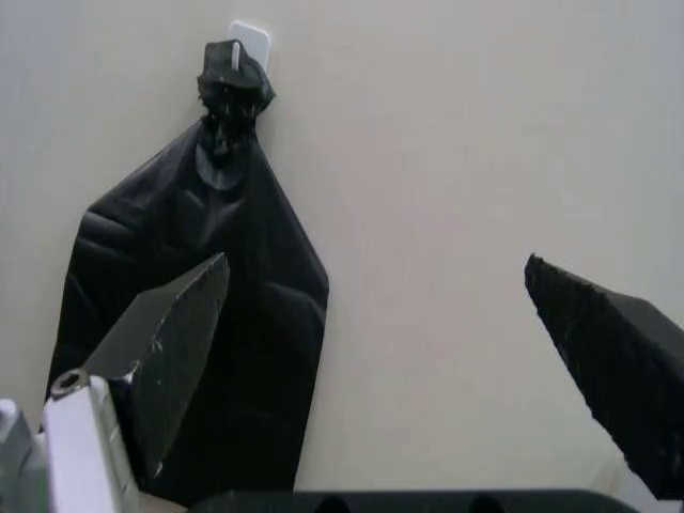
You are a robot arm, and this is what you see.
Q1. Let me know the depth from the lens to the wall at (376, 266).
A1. 0.421 m.

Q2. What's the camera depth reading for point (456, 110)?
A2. 0.407 m.

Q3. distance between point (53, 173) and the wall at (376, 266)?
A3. 0.407 m.

